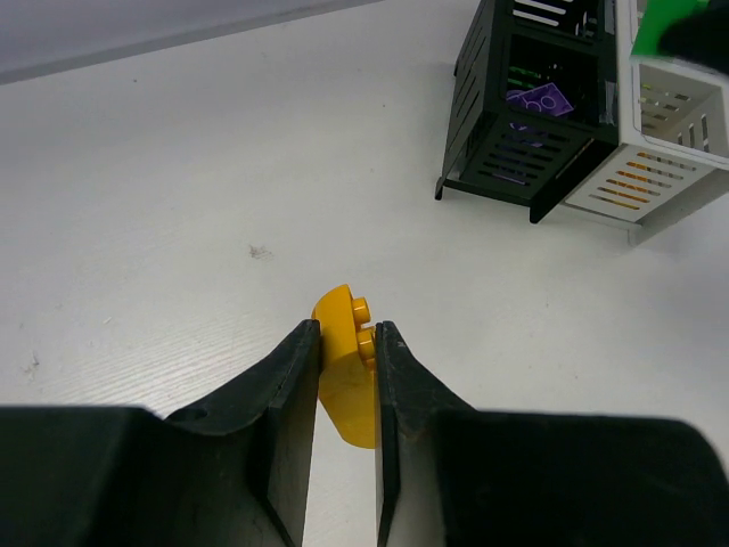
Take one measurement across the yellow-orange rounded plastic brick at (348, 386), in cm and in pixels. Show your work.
True size ≈ 6.0 cm
Edges: (341, 285), (352, 444)
Apparent size = √((352 − 341)² + (444 − 285)²) = 159 px
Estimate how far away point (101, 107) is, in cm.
43.1
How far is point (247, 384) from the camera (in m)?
0.091
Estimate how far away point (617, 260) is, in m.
0.443
